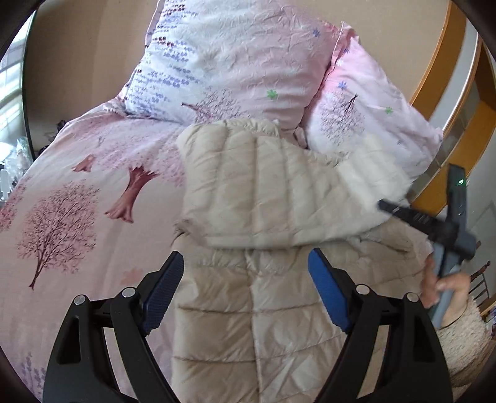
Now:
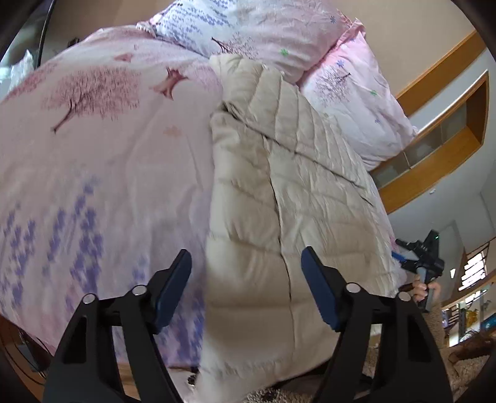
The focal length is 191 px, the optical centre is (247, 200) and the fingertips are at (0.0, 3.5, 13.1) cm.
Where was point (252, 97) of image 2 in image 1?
[213, 195]
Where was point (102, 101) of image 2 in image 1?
[62, 247]
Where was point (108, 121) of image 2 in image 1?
[70, 274]
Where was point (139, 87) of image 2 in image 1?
[96, 214]
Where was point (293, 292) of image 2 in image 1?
out of view
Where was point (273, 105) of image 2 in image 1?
[247, 192]
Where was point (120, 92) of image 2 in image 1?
[77, 229]
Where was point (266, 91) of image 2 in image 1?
[234, 173]
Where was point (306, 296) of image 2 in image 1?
out of view
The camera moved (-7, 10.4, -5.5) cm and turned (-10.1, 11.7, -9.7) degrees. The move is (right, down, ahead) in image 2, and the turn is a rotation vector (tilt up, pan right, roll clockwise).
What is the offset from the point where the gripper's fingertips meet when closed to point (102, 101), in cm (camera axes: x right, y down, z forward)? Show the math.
In image 1: (62, 247)
Lens distortion: too large to triangulate
Estimated depth ~ 14.5 cm
Right of the camera ~ -16.3 cm
Down from the camera ~ -11.1 cm
Offset = (right, down, depth) - fingertips = (-16.3, -11.1, 14.5) - (0.0, 3.5, 13.1) = (-16.3, -14.6, 1.4) cm
Between the fingers? no
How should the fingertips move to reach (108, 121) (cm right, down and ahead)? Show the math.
In image 1: (70, 274)
Lens distortion: too large to triangulate
Estimated depth ~ 14.1 cm
Right of the camera ~ -13.9 cm
Down from the camera ~ -8.0 cm
Offset = (right, down, depth) - fingertips = (-13.9, -8.0, 14.1) - (0.0, 3.5, 13.1) = (-13.9, -11.5, 1.0) cm
Between the fingers? no
